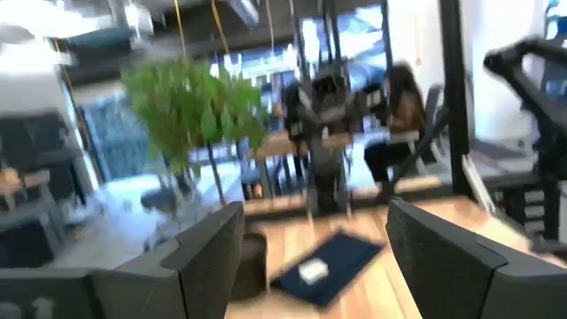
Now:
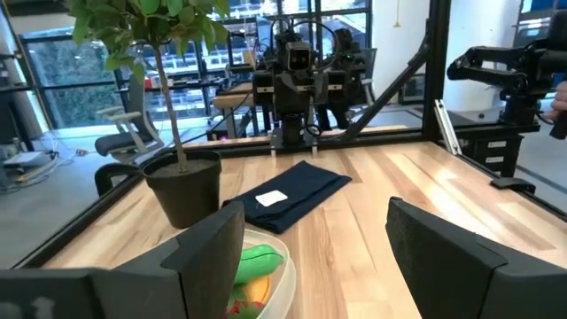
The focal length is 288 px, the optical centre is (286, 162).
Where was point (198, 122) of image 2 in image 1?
[231, 168]
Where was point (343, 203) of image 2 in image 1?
[382, 275]
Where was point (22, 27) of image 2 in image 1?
[81, 98]
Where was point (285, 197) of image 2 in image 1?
[326, 269]
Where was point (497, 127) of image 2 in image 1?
[531, 179]
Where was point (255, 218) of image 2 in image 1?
[299, 294]
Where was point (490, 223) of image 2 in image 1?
hidden
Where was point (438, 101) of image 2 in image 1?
[466, 157]
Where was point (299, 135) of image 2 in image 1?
[333, 198]
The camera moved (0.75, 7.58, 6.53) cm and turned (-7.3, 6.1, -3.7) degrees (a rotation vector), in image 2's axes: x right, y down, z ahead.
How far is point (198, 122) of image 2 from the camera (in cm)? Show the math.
Match in image 1: (231, 168)
Lens distortion: small
With the camera's turn undone = (231, 168) rotated by (7.3, -6.1, 3.7) degrees = (199, 126)
Shift in y = 126 - 122 = 4 px, too small to triangulate
Estimated depth ≈ 408.6 cm
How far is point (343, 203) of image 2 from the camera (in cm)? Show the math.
Match in image 1: (382, 275)
Lens distortion: small
With the camera's turn undone = (382, 275) rotated by (7.3, -6.1, 3.7) degrees = (340, 237)
Shift in y = 237 - 203 = 34 px
Pixels from centre = 237 - 162 = 75 px
Depth = (focal length * move down - pixels from centre * move ahead) / shift = (288 * 7.58 - 75 * 6.53) / 34 = (2183.04 - 489.75) / 34 = 1693.29 / 34 = 49.8 cm
